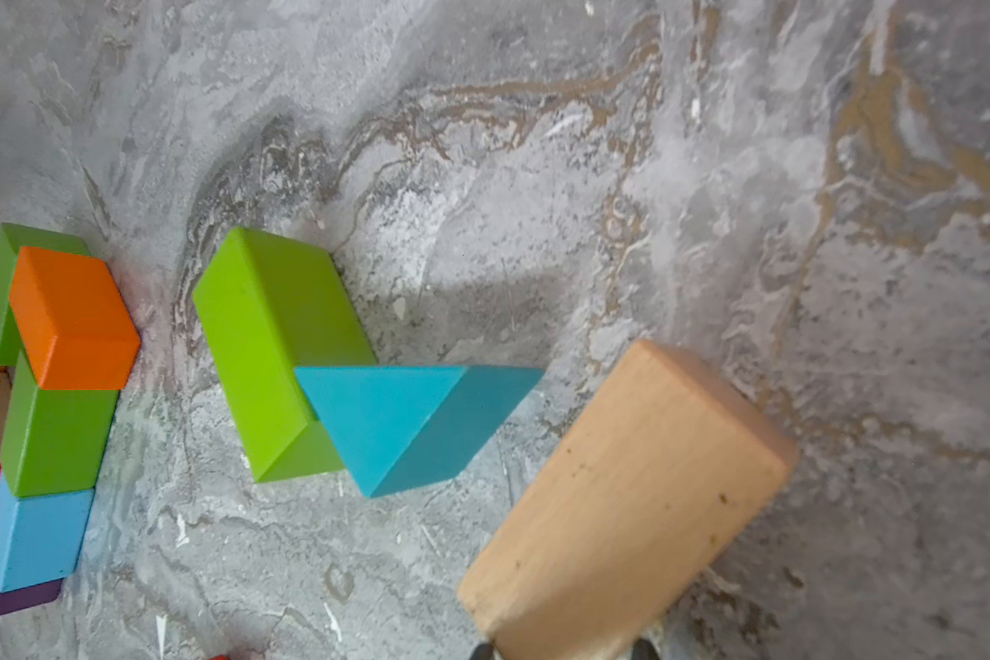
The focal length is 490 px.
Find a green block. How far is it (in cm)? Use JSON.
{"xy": [279, 317], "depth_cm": 13.0}
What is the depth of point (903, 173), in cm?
8.6
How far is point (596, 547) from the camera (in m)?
0.08
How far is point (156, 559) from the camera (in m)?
0.23
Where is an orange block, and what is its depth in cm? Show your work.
Location: (68, 305)
Edge pixels: (50, 250), (97, 390)
Apparent span = √((97 − 50)² + (390 − 250)²) = 148 px
Real span ≈ 6.7 cm
Distance from the camera = focal length × real span ÷ apparent span = 490 × 6.7 ÷ 148 = 22.2 cm
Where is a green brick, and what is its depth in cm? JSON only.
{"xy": [58, 421], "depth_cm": 23.0}
